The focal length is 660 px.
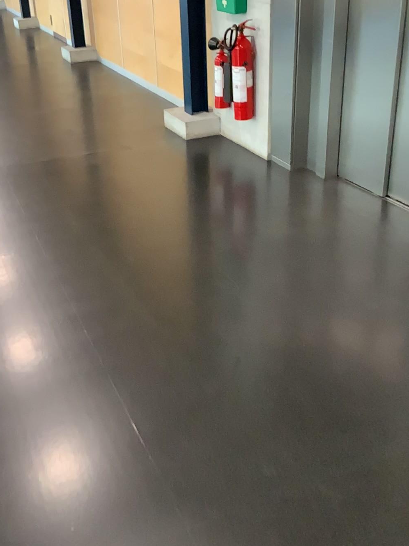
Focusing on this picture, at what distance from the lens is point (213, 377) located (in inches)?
97.8

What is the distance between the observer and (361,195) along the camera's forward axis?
4.10 m

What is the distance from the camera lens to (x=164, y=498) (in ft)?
6.44

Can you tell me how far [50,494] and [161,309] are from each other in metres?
1.11

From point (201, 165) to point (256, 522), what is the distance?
3148 millimetres

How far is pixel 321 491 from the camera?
6.47 feet

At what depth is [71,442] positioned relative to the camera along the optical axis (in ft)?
7.15

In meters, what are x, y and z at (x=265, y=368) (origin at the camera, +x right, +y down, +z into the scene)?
(0.23, 0.36, 2.52)

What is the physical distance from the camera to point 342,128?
13.8ft

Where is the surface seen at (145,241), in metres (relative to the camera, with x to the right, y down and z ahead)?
(-0.32, -0.17, 3.57)

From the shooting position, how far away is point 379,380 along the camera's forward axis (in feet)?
7.98

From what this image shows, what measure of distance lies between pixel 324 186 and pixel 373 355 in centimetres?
191

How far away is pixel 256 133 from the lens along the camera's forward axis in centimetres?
467

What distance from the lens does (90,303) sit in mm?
2995

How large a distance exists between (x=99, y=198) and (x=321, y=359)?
82.8 inches

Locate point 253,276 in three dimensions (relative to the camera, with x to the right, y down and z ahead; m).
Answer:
(0.24, 0.01, 3.19)

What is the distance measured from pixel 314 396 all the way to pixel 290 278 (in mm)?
887

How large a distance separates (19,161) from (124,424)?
3.12 meters
